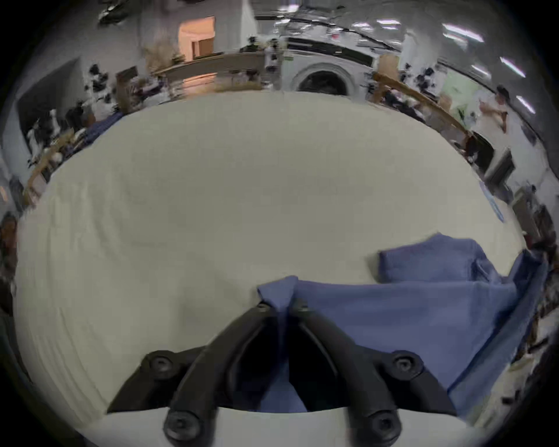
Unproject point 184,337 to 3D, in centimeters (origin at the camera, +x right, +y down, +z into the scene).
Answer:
(-6.8, 8.2, 8.9)

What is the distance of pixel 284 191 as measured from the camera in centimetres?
17.2

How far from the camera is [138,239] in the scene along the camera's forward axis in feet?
0.419

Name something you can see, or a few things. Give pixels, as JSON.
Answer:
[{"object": "shirt", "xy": [393, 317]}]

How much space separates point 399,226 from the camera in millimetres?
157

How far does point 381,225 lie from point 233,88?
1462 millimetres

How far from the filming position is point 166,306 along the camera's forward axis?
9.9cm

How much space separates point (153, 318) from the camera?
0.299 ft

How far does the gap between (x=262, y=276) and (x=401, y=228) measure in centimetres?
15.8

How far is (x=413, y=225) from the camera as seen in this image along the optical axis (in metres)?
0.160

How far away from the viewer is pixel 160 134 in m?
0.262

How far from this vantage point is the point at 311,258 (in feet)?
0.432

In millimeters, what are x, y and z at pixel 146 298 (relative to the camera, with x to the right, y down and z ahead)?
(-111, 61, 99)

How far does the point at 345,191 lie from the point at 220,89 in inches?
59.38

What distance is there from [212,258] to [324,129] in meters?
0.291

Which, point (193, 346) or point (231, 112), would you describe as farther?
point (231, 112)

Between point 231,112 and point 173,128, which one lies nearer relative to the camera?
point 173,128

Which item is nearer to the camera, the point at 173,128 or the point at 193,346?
the point at 193,346
